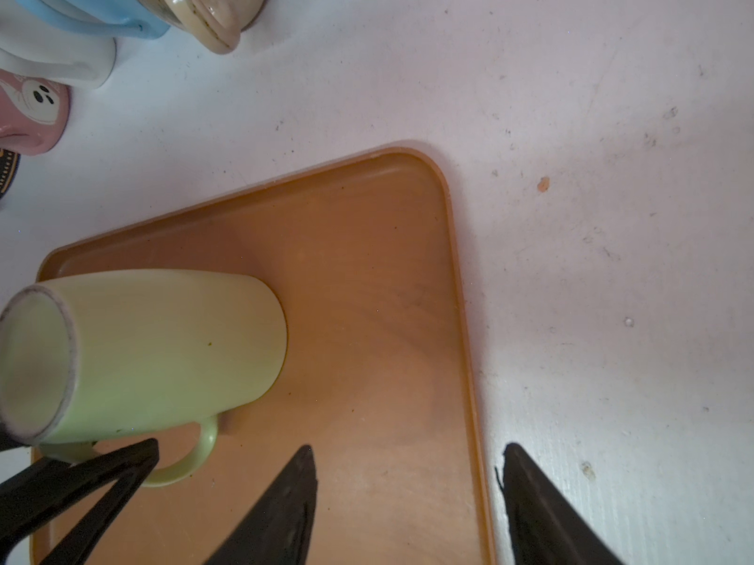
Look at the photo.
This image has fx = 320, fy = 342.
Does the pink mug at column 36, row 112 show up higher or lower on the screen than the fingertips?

Higher.

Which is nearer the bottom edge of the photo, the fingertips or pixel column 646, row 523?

Pixel column 646, row 523.

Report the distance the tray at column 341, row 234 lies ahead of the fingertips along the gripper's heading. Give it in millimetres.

135mm.

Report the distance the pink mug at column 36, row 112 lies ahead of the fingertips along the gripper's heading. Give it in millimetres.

261mm.

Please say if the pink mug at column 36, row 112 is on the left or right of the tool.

Left.

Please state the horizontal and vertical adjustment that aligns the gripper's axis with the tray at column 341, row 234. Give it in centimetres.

4.4cm to the left and 2.2cm up.

